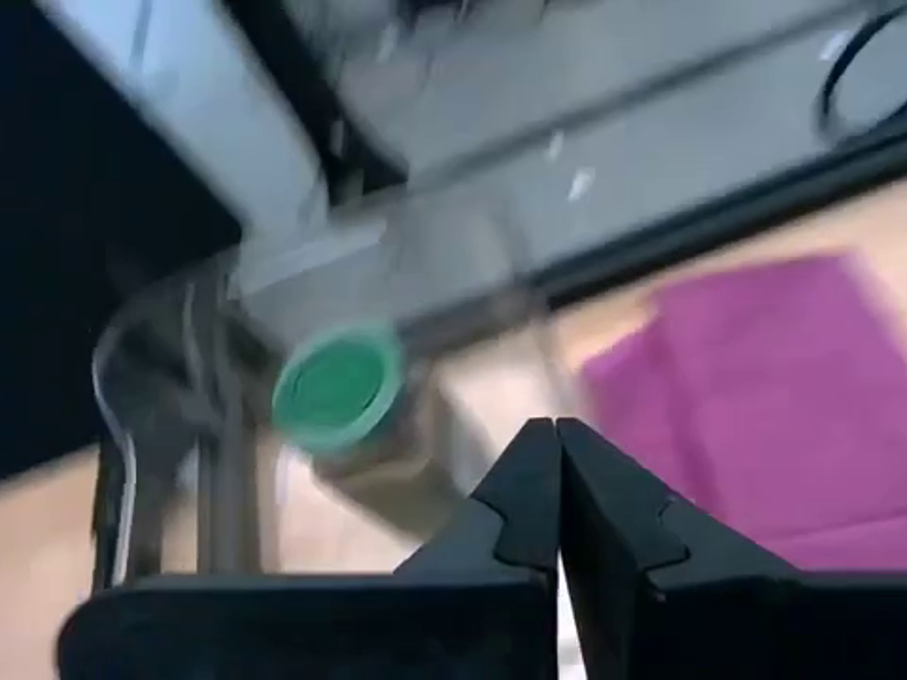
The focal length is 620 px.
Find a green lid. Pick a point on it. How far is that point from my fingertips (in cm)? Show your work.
Where the fingertips would meet: pixel (545, 452), depth ≈ 11.0 cm
Green lid: pixel (339, 386), depth ≈ 19.7 cm
Forward = object depth − fingertip depth = 19.7 − 11.0 = 8.7 cm
Right of the fingertips ≈ -5.8 cm
Down from the fingertips ≈ -0.6 cm
Total distance = √(forward² + right² + down²) = √(8.7² + (-5.8)² + (-0.6)²) = 10.5 cm
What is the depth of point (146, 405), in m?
0.264
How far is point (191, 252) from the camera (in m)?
1.529
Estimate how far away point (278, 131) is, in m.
2.108
